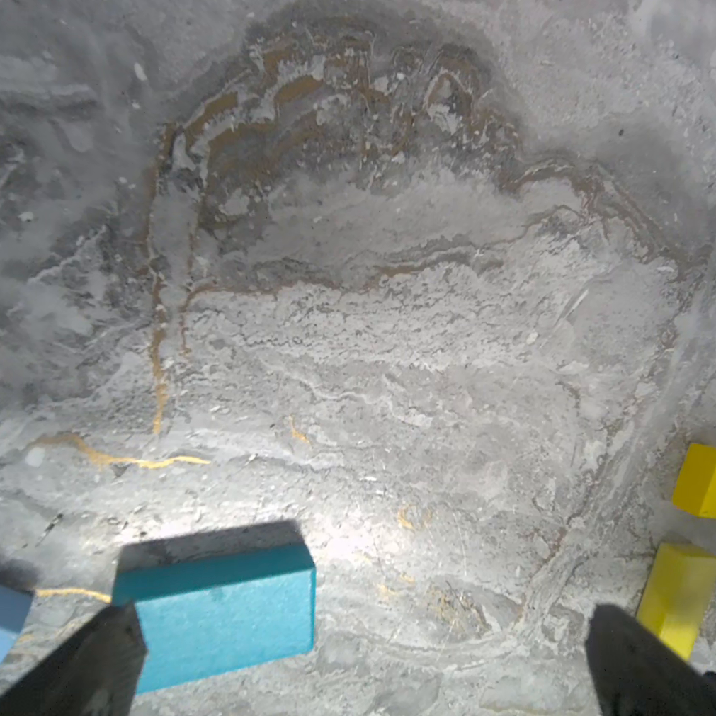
Relative to the end effector, the teal block falls on the left.
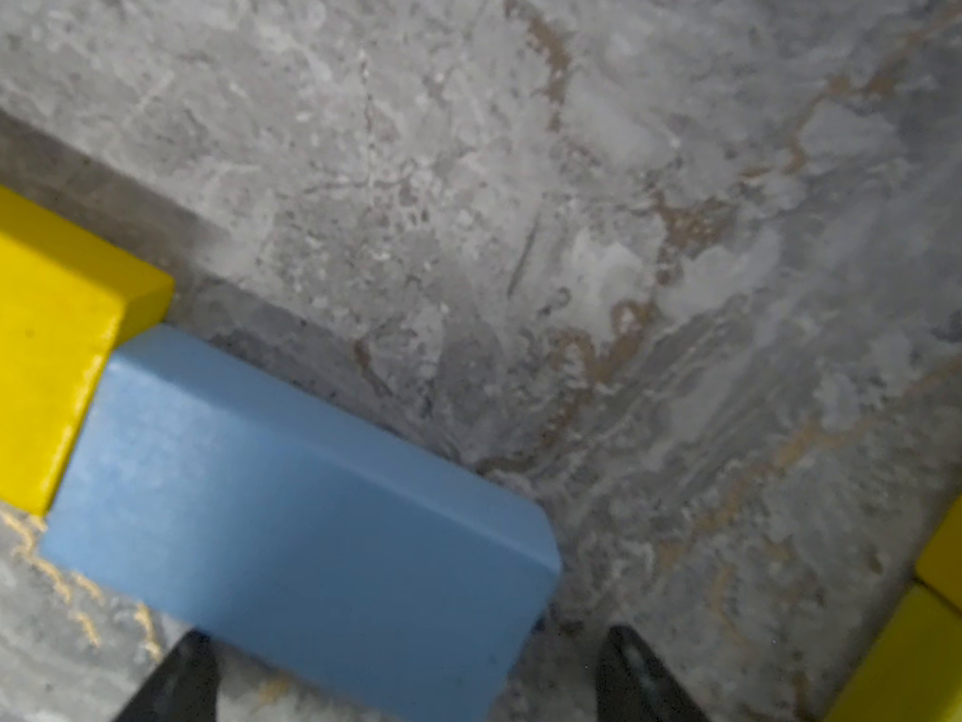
Relative to the end effector, the light blue block falls on the left.
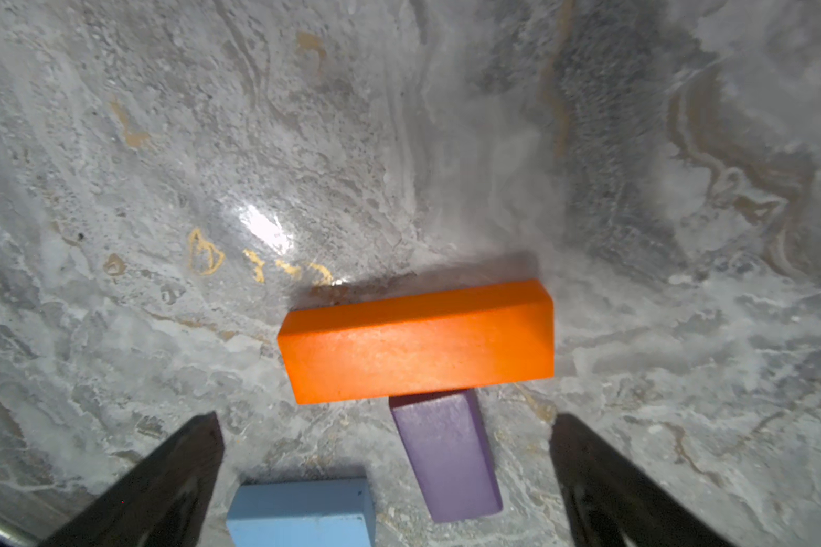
Relative to the end effector, the purple block at column 445, row 457 falls on the right.
